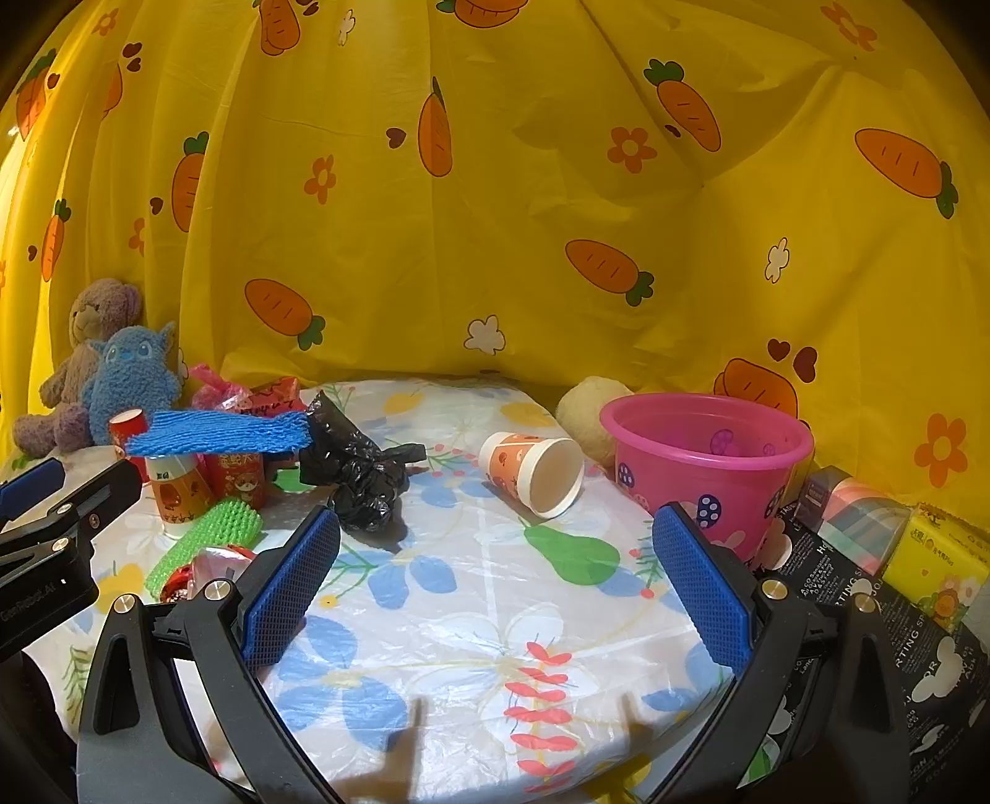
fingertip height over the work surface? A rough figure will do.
The tool tip's height over the work surface is 13 centimetres.
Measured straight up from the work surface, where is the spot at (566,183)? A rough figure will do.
Relative to the work surface, the height of the spot at (566,183) is 36 centimetres.
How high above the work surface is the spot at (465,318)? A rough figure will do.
The spot at (465,318) is 13 centimetres above the work surface.
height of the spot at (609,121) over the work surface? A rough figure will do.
The spot at (609,121) is 47 centimetres above the work surface.
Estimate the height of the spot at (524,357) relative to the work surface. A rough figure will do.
The spot at (524,357) is 7 centimetres above the work surface.
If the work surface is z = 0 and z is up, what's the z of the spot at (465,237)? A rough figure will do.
Relative to the work surface, the height of the spot at (465,237) is 25 centimetres.
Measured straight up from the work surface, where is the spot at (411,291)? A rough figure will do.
Relative to the work surface, the height of the spot at (411,291) is 17 centimetres.
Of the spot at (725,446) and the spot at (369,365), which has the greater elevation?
Of the spot at (725,446) and the spot at (369,365), the spot at (369,365) is higher.
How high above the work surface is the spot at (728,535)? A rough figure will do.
The spot at (728,535) is 0 centimetres above the work surface.
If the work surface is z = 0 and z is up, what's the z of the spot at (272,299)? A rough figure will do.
The spot at (272,299) is 17 centimetres above the work surface.
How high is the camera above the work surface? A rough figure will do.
The camera is 21 centimetres above the work surface.
